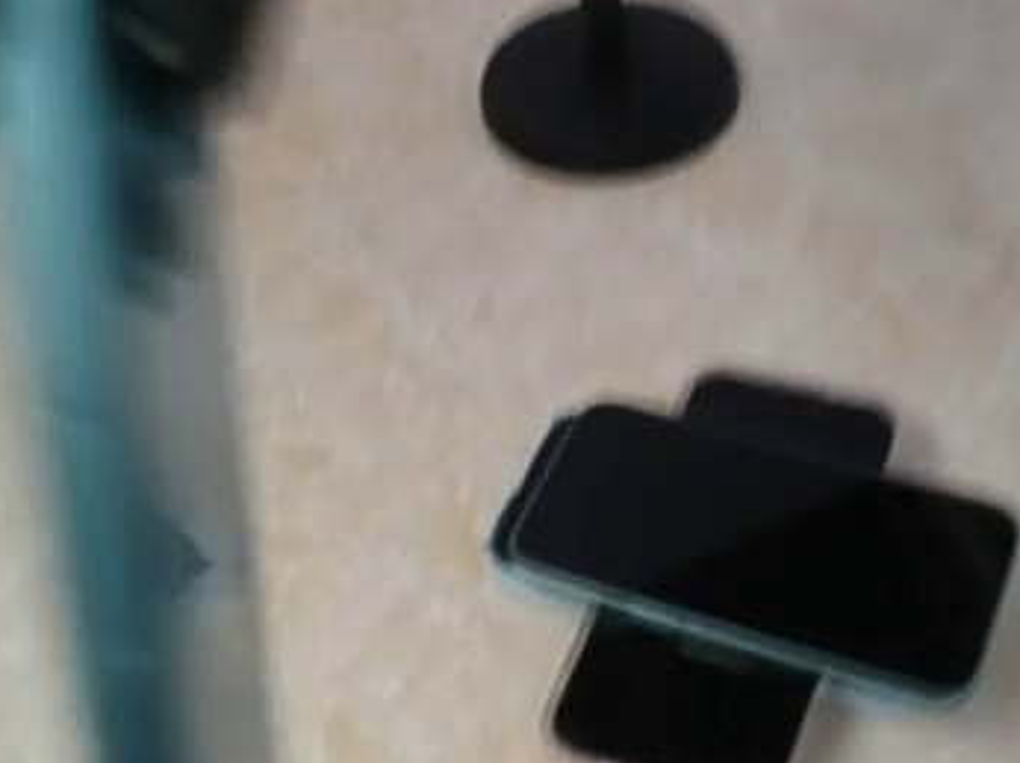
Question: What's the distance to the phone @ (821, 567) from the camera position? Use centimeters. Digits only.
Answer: 43.5

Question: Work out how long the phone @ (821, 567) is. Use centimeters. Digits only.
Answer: 14.6

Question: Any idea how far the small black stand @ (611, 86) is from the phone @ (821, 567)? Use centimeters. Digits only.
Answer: 26.3

